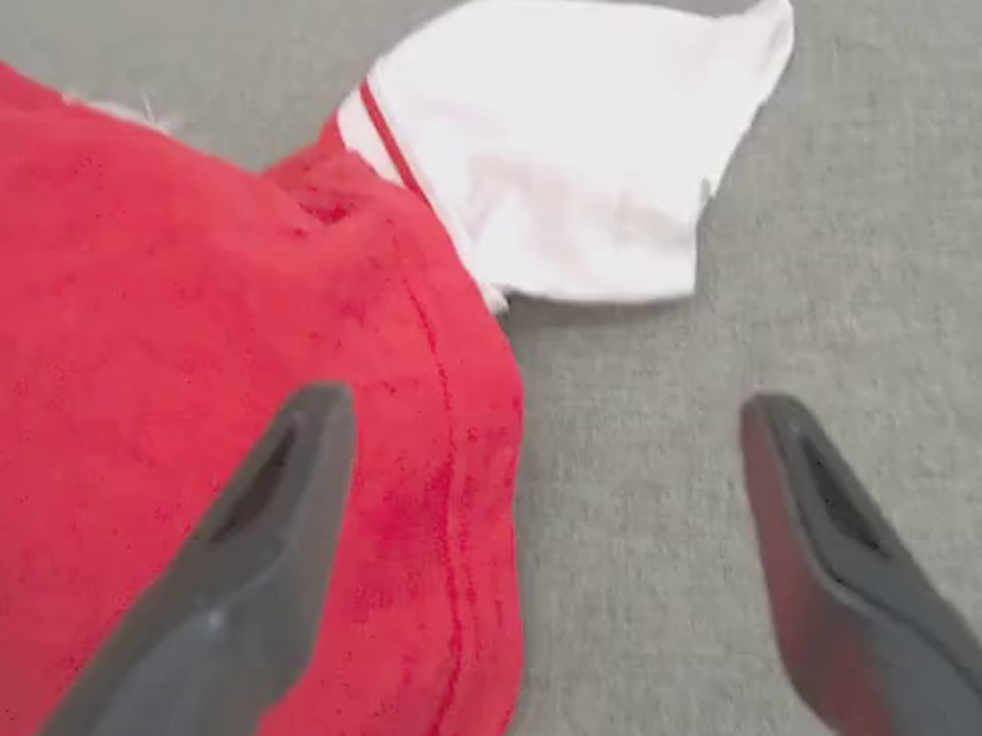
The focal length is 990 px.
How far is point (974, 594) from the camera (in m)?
0.18
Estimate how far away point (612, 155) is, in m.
0.24
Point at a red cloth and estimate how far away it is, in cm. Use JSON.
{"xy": [97, 287], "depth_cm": 17.3}
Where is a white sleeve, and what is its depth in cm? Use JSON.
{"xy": [552, 113], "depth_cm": 25.6}
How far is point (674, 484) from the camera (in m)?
0.21
